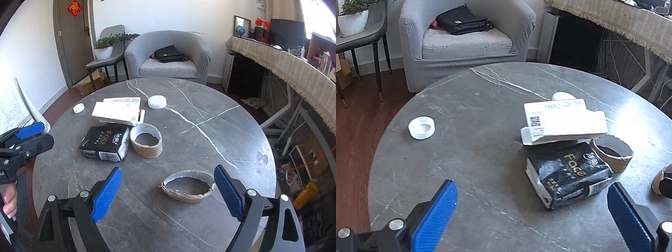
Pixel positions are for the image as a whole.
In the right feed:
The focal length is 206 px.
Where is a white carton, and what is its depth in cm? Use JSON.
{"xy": [563, 123], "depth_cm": 19.3}
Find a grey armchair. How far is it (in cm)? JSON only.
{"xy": [466, 46], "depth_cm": 92.6}
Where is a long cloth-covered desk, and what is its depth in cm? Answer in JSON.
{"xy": [666, 39], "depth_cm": 69.6}
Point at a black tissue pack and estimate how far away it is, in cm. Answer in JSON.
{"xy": [566, 173], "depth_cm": 18.6}
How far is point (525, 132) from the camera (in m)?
0.237
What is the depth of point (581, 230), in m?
0.161
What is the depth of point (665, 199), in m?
0.196
